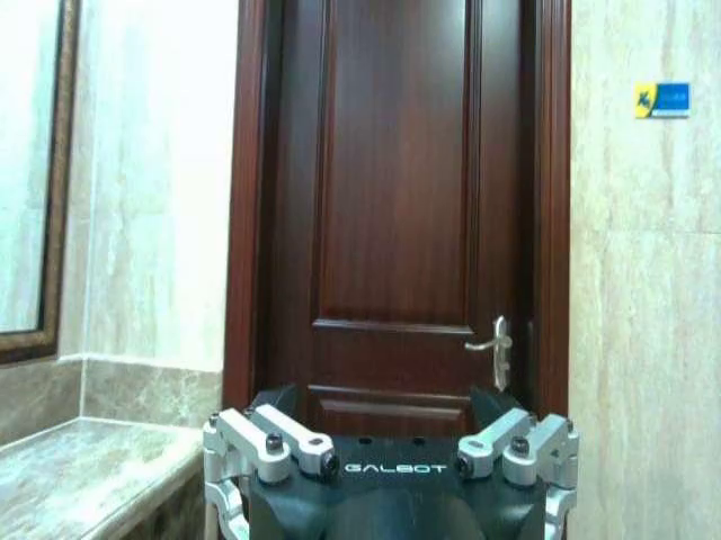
The distance from the camera to pixel [103, 145] is 38 inches.
From the look of it, pixel [179, 115] is 37 inches from the camera.
The distance from the camera to pixel [567, 111] comes out to 33 inches.
The 3D distance between pixel [621, 150] and pixel [448, 74] comes to 17 inches.
From the viewpoint of this photo, pixel [448, 74] is 38 inches away.
The range from the camera to pixel [228, 54] is 37 inches.
